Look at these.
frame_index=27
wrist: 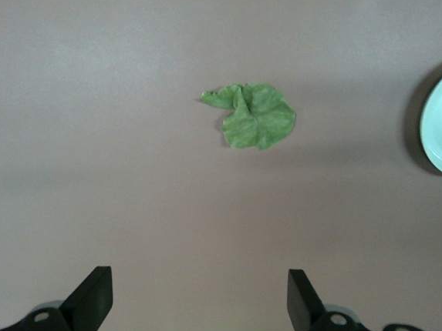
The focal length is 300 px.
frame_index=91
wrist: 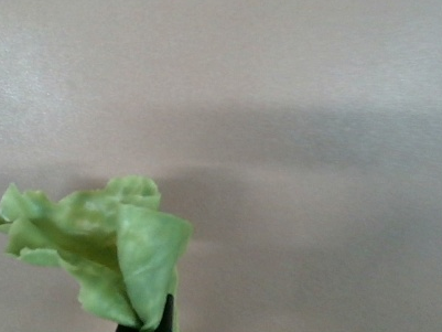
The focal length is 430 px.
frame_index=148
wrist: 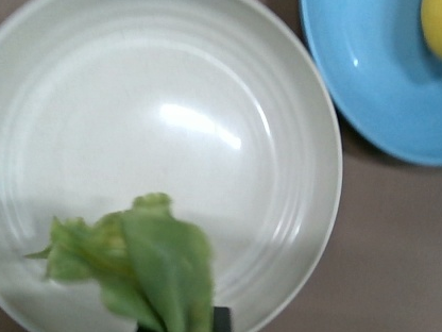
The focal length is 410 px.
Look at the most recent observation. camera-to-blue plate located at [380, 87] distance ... 25.9 centimetres.
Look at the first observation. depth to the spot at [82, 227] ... 53.3 centimetres.
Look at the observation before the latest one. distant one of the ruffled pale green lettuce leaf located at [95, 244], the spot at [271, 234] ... The spot at [271, 234].
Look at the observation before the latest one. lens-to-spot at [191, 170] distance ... 22.3 centimetres.
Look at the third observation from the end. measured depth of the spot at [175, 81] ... 46.2 centimetres.
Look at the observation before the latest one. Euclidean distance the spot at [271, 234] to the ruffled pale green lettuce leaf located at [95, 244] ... 11.6 centimetres.
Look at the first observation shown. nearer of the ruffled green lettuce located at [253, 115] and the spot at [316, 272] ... The ruffled green lettuce located at [253, 115].
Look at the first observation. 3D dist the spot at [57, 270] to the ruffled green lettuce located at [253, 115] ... 46.5 centimetres.
